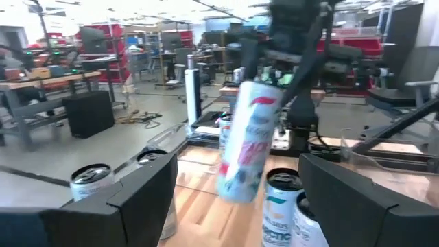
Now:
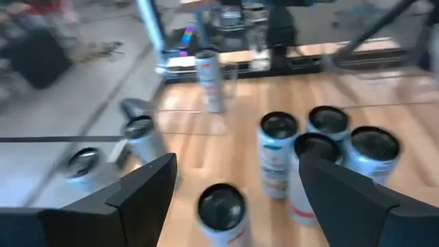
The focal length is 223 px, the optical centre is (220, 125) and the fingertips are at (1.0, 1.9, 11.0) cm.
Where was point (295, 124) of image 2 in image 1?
[302, 181]
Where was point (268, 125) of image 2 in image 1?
[274, 178]
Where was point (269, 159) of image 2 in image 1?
[271, 215]
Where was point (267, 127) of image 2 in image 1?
[273, 180]
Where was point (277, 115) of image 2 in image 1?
[286, 172]
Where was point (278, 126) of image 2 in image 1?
[285, 180]
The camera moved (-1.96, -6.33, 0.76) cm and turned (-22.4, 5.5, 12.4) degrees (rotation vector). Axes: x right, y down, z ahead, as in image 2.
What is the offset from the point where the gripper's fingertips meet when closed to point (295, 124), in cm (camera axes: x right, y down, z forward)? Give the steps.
Same point in image 1: (302, 181)
Lens distortion: small
With the camera's turn undone = (302, 181) rotated by (22.4, -5.5, -12.4) degrees = (278, 77)
Shift in y = 77 - 124 = -47 px
Pixels from centre = 77 - 125 = -48 px
Depth = (focal length * move down - pixels from centre * move ahead) / shift = (223 * (-6.33) - (-48) * 0.76) / (-47) = (-1411.59 - (-36.48)) / (-47) = -1375.11 / (-47) = 29.3 cm
Right of the camera = (x - centre x) * depth / focal length = (295 - 220) * 29.3 / 223 = 9.9 cm
Down from the camera = (y - centre y) * depth / focal length = (124 - 125) * 29.3 / 223 = -0.1 cm
Offset = (right, down, depth) - fingertips = (9.9, -0.1, 29.3) - (1.0, 1.9, 11.0) = (8.9, -2.0, 18.3) cm
Between the fingers? no
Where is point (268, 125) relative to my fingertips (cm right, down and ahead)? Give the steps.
Same point in image 1: (274, 178)
Lens distortion: small
With the camera's turn undone = (274, 178) rotated by (22.4, -5.5, -12.4) degrees = (252, 80)
Shift in y = 80 - 125 = -45 px
Pixels from centre = 80 - 125 = -45 px
Depth = (focal length * move down - pixels from centre * move ahead) / shift = (223 * (-6.33) - (-45) * 0.76) / (-45) = (-1411.59 - (-34.2)) / (-45) = -1377.39 / (-45) = 30.6 cm
Right of the camera = (x - centre x) * depth / focal length = (268 - 220) * 30.6 / 223 = 6.6 cm
Down from the camera = (y - centre y) * depth / focal length = (125 - 125) * 30.6 / 223 = 0.0 cm
Offset = (right, down, depth) - fingertips = (6.6, 0.0, 30.6) - (1.0, 1.9, 11.0) = (5.6, -1.9, 19.6) cm
Between the fingers? no
